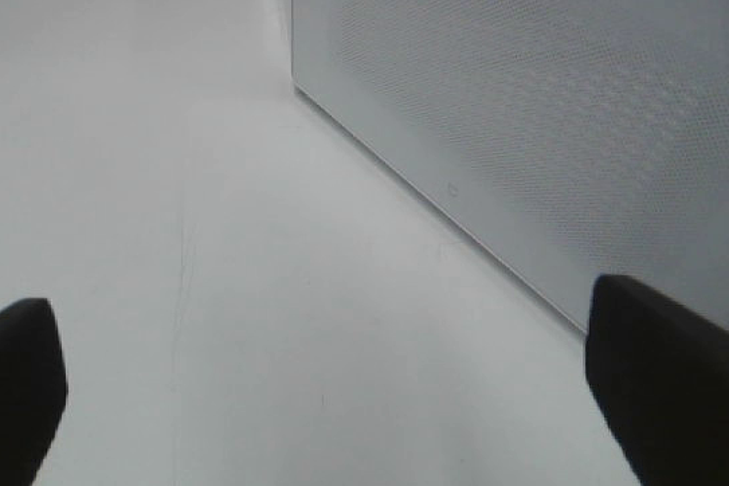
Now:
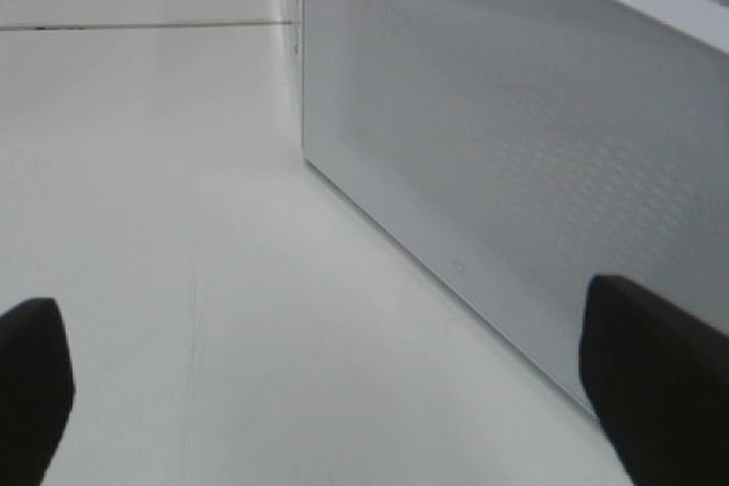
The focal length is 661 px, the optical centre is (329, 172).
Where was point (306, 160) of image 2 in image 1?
[297, 88]
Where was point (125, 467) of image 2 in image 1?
[119, 389]
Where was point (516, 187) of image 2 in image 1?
[512, 107]
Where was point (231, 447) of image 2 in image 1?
[225, 369]
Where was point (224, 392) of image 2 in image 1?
[217, 316]
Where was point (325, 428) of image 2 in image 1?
[318, 350]
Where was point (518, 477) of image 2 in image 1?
[509, 394]
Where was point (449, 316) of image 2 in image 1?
[441, 242]
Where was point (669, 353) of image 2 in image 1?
on the gripper
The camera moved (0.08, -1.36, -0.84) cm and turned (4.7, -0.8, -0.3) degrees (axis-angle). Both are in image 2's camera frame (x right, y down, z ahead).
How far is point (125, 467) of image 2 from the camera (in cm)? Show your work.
Match in image 1: (119, 389)
Lens distortion: small
Corrected for the turn = (119, 389) rotated by (-4.7, 0.8, 0.3) degrees = (121, 449)
Disparity in y = 449 - 467 = -18 px
Pixels from centre = 449 - 172 = 277 px
Depth = (focal length * move down - pixels from centre * move ahead) / disparity = (661 * (-1.36) - 277 * (-0.84)) / (-18) = (-898.96 - (-232.68)) / (-18) = -666.28 / (-18) = 37.0 cm
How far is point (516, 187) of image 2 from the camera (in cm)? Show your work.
Match in image 1: (512, 107)
Lens distortion: small
Corrected for the turn = (512, 107) rotated by (-4.7, 0.8, 0.3) degrees = (521, 162)
Disparity in y = 162 - 187 = -25 px
Pixels from centre = 162 - 172 = -10 px
Depth = (focal length * move down - pixels from centre * move ahead) / disparity = (661 * (-1.36) - (-10) * (-0.84)) / (-25) = (-898.96 - 8.4) / (-25) = -907.36 / (-25) = 36.3 cm
